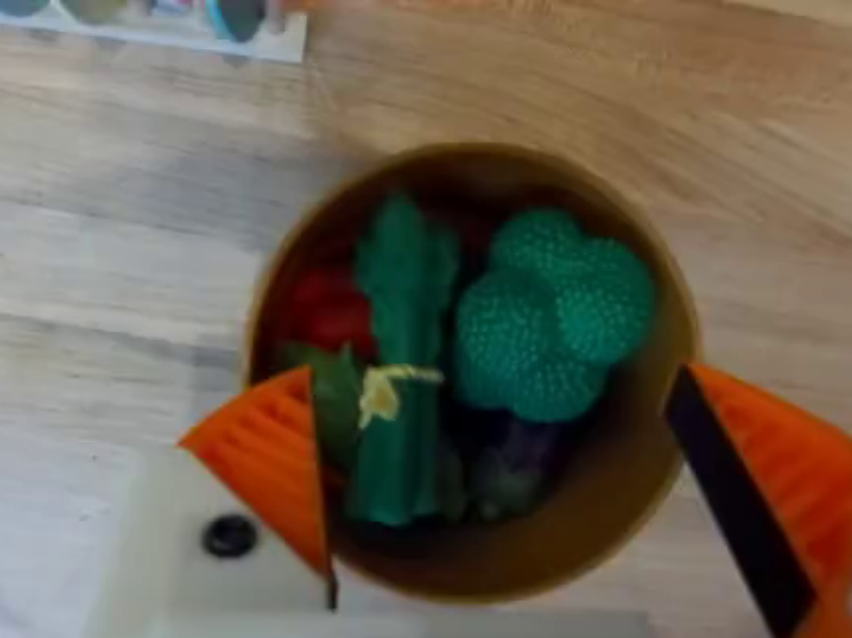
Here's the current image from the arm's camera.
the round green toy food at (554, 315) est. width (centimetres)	5
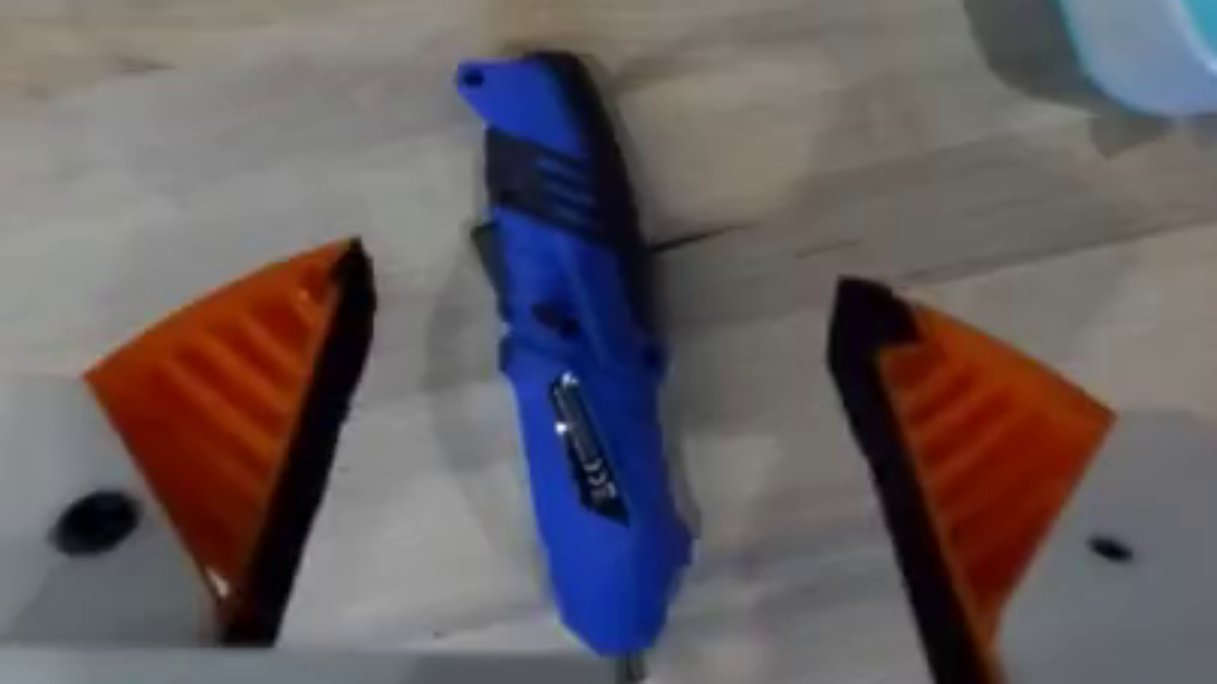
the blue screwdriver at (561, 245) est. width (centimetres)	5
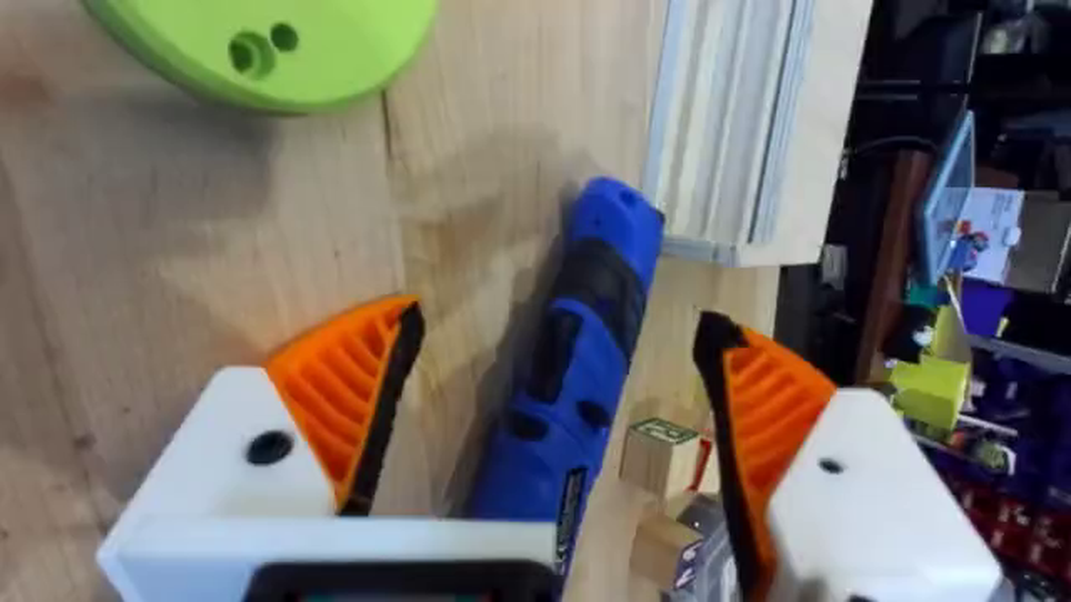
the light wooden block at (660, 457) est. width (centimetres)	4
